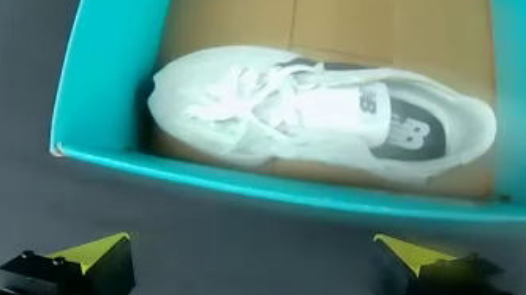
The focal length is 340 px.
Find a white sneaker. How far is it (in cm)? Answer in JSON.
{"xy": [251, 104], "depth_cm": 24.0}
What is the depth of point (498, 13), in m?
0.321
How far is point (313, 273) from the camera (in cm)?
31.4
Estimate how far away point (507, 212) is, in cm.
18.3
